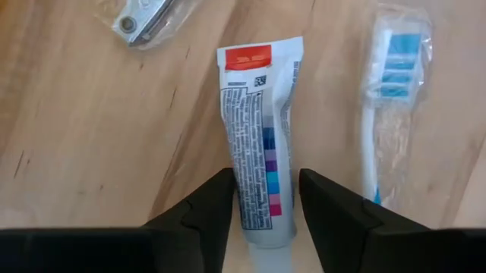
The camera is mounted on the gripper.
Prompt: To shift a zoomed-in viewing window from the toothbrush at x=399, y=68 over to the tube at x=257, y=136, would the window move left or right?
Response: left

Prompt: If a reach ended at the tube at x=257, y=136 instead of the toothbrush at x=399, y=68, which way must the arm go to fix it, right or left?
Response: right

